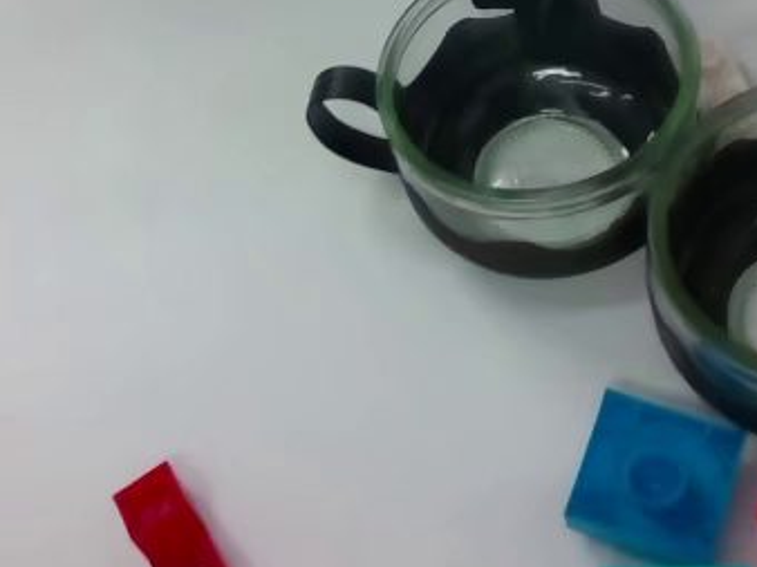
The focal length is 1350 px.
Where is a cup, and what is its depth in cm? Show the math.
Location: (527, 142)
Edge pixels: (417, 2), (646, 190)
Apparent size = √((646 − 417)² + (190 − 2)²) = 296 px
Actual size ≈ 7.3 cm
Distance from the camera = focal length × actual size / apparent size = 1350 × 7.3 / 296 = 33.3 cm
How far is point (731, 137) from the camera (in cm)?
31.1
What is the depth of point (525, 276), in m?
0.340
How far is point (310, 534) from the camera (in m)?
0.319
